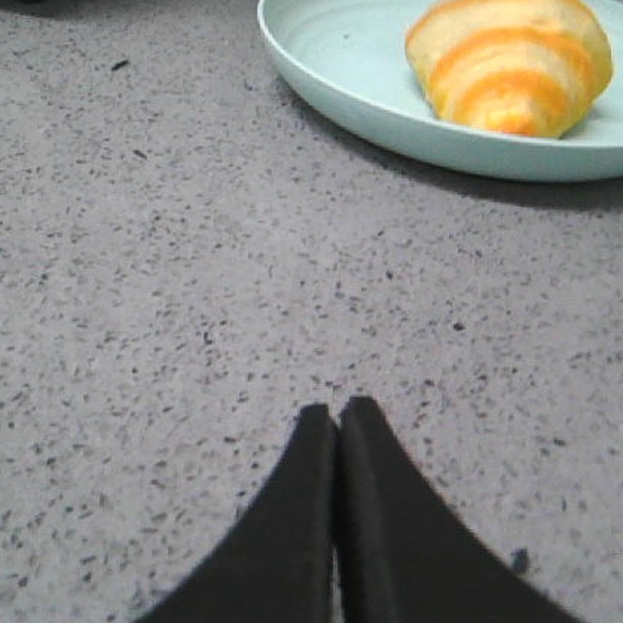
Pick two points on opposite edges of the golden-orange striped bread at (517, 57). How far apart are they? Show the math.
True size ≈ 8.7 cm
Opposite edges: (405, 37), (612, 74)
Size in the image = √((612 − 405)² + (74 − 37)²) = 210 px
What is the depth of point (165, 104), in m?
0.29
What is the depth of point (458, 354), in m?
0.20
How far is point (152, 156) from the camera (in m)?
0.26
